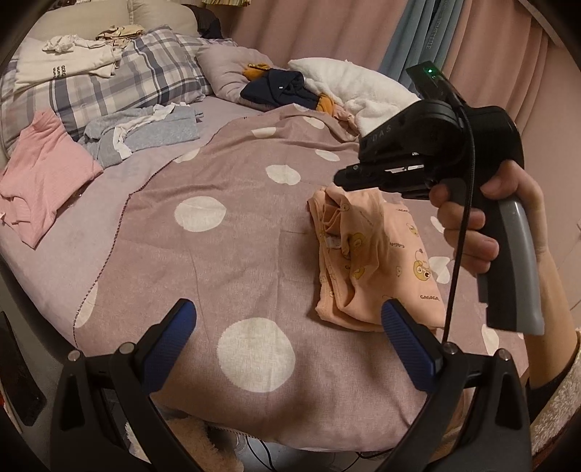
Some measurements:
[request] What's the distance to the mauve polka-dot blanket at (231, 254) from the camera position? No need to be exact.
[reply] ~23 cm
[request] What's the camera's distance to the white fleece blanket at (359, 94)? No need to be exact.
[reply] ~58 cm
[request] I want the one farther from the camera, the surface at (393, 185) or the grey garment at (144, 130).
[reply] the grey garment at (144, 130)
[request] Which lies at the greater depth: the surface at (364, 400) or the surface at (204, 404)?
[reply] the surface at (364, 400)
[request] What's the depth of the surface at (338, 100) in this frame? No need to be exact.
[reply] ~62 cm
